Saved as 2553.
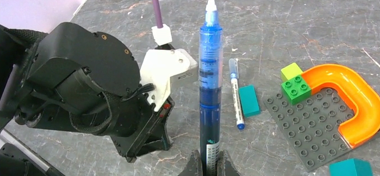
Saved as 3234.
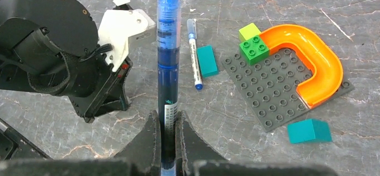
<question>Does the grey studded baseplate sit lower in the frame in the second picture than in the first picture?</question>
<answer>no</answer>
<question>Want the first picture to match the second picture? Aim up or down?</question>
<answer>down</answer>
